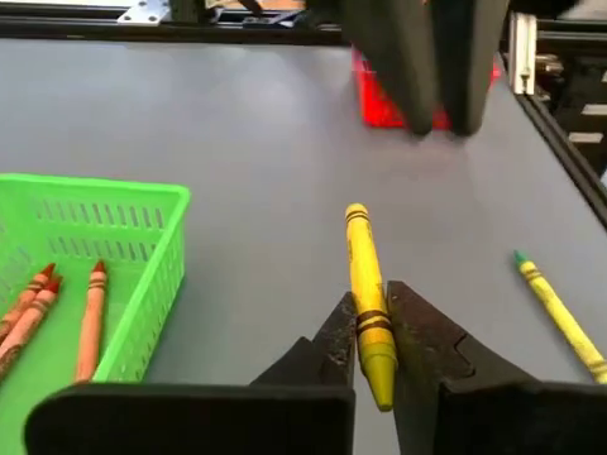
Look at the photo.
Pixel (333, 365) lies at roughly 6 centimetres from the camera.
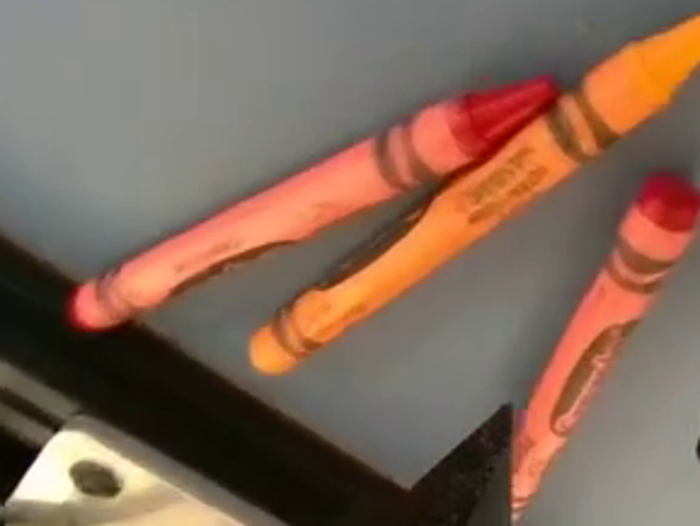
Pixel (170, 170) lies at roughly 12 centimetres from the camera.
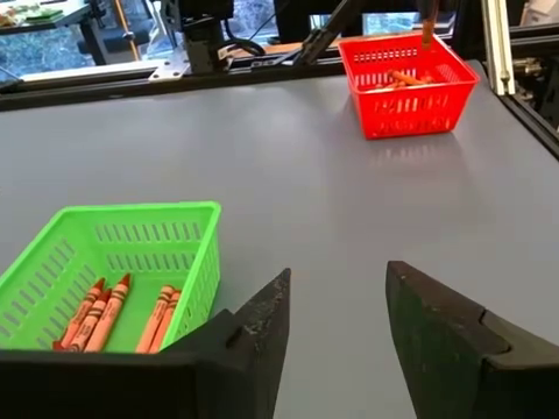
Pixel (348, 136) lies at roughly 39 centimetres from the camera.
